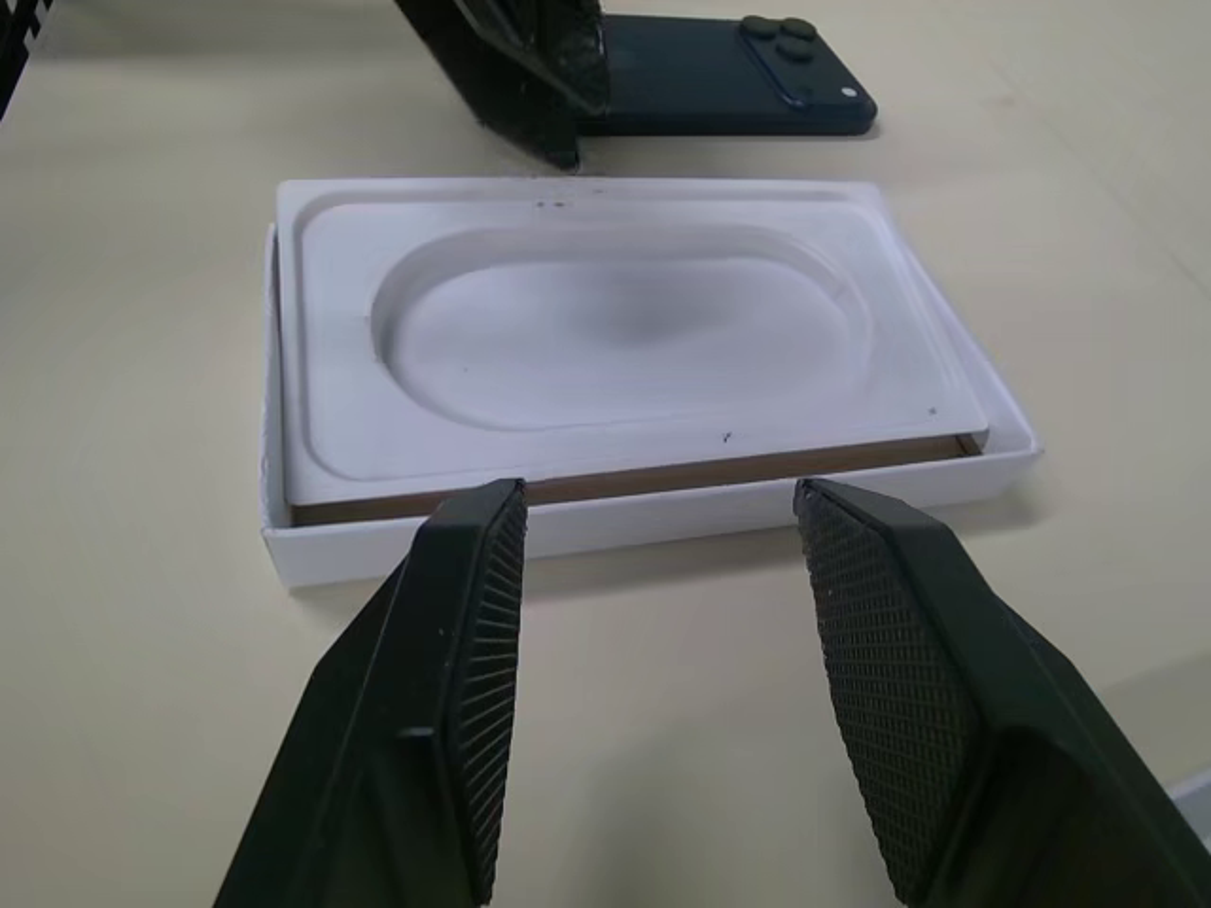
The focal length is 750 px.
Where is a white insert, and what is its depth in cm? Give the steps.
Pixel: (606, 349)
Opposite edges: (282, 344), (936, 319)
Size in the image = sqrt((936 - 282)^2 + (344 - 319)^2) = 654 px
True size ≈ 16.6 cm
Distance from the camera = focal length * true size / size in the image = 750 * 16.6 / 654 = 19.0 cm
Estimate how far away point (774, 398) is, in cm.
17.9
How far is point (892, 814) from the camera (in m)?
0.07
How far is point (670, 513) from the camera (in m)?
0.15
